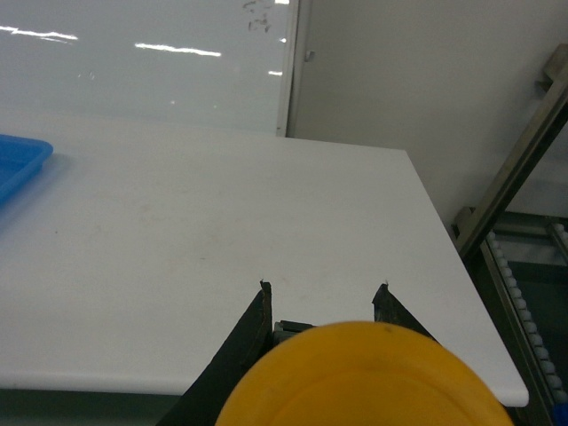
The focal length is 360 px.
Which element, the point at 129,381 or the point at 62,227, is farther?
the point at 62,227

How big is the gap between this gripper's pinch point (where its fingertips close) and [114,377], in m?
0.302

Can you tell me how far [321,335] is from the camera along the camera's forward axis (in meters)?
0.072

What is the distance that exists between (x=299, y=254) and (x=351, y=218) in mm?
116

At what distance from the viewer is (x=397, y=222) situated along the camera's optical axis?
547 millimetres

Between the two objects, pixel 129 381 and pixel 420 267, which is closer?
pixel 129 381

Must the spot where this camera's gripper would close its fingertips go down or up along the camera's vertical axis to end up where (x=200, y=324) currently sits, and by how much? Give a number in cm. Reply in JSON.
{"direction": "down", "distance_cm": 8.3}

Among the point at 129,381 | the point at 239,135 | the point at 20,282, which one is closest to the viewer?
the point at 129,381

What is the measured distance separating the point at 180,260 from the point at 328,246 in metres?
0.194

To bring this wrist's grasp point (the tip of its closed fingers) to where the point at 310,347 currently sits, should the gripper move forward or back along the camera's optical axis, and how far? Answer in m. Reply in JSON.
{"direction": "back", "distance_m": 0.032}

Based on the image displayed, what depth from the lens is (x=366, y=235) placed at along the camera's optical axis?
0.513 meters

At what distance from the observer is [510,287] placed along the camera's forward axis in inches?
42.20

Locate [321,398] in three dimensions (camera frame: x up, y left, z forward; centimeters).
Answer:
(-3.0, -0.5, 6.1)

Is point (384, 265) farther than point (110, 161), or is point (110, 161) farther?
point (110, 161)

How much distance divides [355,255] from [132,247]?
285mm

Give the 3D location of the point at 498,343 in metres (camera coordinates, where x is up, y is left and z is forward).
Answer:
(-0.137, -0.237, 0.406)

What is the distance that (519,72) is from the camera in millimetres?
942

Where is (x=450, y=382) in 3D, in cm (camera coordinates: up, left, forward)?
(-3.0, -3.0, 6.7)

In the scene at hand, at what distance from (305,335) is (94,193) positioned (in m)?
0.516

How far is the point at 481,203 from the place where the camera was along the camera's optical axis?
1054 millimetres

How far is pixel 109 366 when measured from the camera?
0.327 metres

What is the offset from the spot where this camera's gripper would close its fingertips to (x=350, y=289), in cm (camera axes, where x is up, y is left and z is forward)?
(-5.8, -6.2, 33.3)

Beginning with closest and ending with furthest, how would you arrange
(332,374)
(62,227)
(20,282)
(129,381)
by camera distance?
(332,374), (129,381), (20,282), (62,227)

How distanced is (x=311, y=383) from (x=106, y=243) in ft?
1.442

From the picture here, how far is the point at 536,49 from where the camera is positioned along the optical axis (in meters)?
0.906

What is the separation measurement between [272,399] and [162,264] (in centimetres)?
39.4

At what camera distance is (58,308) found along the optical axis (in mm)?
365
